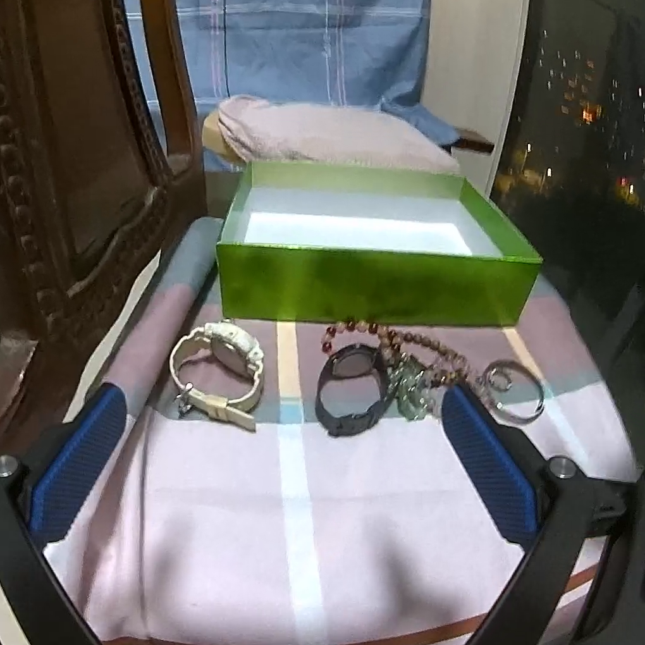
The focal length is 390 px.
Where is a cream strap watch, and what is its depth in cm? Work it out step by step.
Position in the image: (234, 348)
Opposite edges: (208, 417), (225, 322)
Apparent span = √((225 − 208)² + (417 − 322)²) = 97 px
Real span ≈ 6.4 cm
Distance = focal length × real span / apparent span = 390 × 6.4 / 97 = 25.7 cm
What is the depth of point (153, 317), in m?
0.266
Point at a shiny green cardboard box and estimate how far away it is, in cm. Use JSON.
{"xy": [280, 270], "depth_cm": 29.5}
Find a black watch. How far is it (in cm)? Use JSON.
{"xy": [357, 359], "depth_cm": 26.6}
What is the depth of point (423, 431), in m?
0.233
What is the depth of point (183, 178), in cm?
35.1
